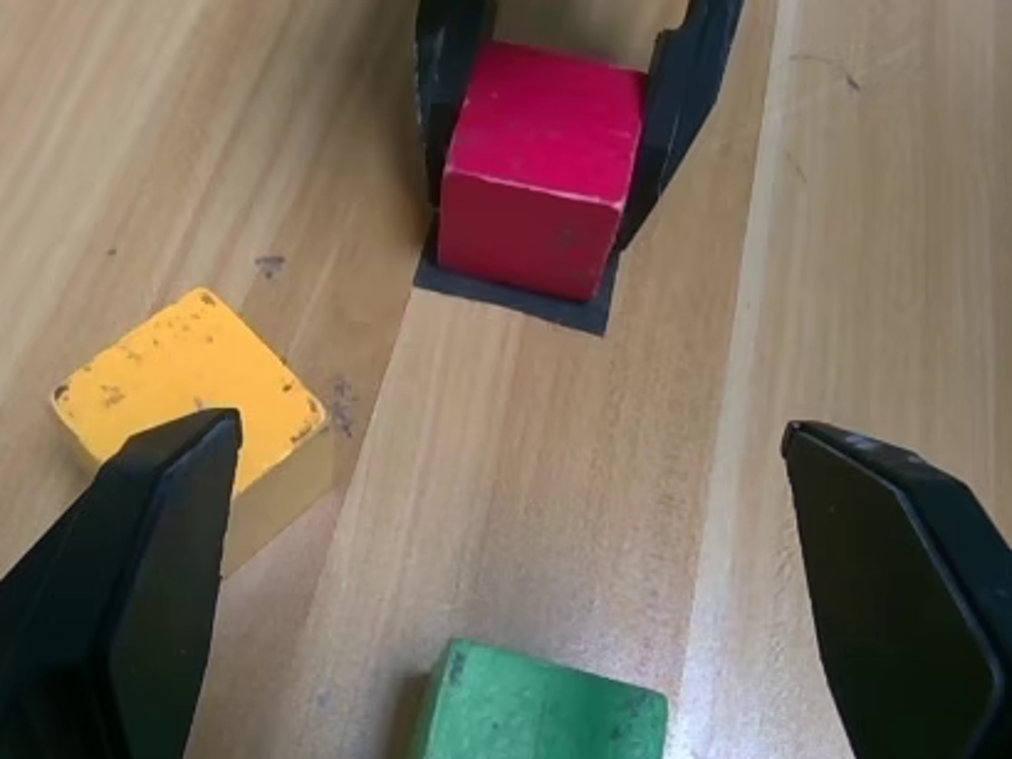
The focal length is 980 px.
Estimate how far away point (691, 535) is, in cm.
21.9
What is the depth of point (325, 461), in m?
0.199
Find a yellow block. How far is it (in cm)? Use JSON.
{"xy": [194, 357], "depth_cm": 18.4}
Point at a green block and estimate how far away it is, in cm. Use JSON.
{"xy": [530, 728], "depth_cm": 16.0}
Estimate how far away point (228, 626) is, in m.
0.201
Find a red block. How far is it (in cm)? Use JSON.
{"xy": [535, 184], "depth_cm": 20.8}
